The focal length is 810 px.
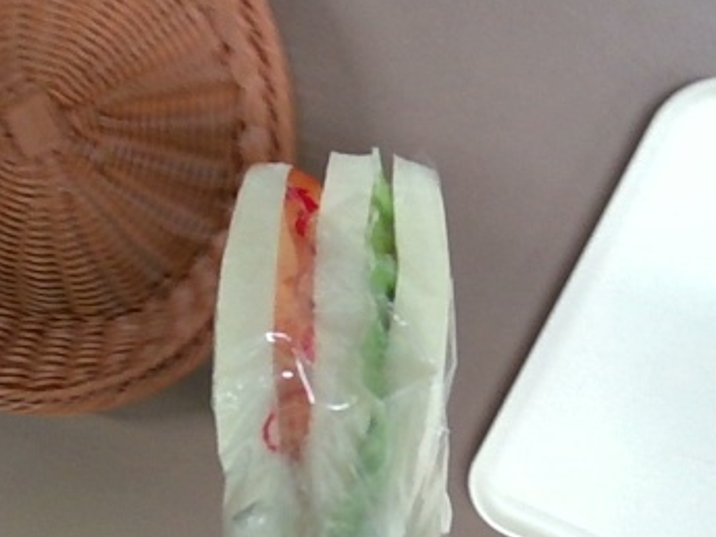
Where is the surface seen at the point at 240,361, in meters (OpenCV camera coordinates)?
(-0.019, 0.015, 0.135)

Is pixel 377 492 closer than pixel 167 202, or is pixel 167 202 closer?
pixel 377 492

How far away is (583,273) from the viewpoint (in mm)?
403

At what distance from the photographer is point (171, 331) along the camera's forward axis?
1.380ft

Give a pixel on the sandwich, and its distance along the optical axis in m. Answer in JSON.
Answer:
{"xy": [336, 381], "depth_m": 0.130}

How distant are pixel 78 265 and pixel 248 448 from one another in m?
0.343

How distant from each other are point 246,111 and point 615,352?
0.731ft

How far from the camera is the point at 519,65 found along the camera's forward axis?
1.274 feet

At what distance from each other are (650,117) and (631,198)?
0.039 m

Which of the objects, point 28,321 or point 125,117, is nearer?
point 125,117

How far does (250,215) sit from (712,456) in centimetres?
35.6

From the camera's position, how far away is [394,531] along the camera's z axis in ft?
0.414

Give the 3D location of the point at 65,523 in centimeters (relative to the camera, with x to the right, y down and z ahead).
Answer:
(-18.5, 16.2, 51.4)

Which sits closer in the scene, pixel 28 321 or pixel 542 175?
pixel 542 175

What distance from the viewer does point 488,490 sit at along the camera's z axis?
0.441m

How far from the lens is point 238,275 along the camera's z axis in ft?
0.469

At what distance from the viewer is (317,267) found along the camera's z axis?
140mm

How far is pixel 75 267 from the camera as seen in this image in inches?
17.51
